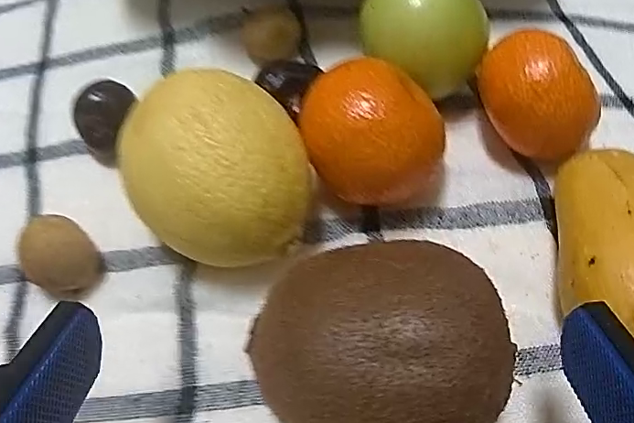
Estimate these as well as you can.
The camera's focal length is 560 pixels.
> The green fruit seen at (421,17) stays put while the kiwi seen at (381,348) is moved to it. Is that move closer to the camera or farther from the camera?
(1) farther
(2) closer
(1) farther
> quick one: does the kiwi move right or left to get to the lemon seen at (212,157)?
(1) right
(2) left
(2) left
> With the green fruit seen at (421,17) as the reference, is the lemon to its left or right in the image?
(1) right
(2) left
(2) left
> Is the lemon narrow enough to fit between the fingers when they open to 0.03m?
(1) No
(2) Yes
(1) No
